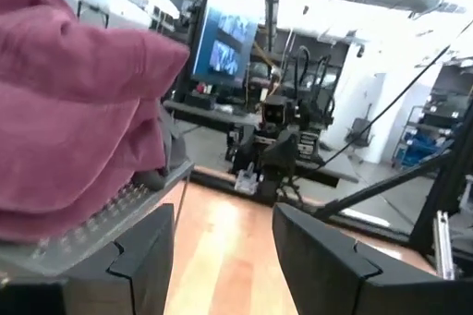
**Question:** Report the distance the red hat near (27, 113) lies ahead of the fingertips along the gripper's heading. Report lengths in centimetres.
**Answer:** about 7.8 centimetres

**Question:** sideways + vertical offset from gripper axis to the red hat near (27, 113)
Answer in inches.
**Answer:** left by 4.3 inches, up by 0.9 inches

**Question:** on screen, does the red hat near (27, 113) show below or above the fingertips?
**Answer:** above

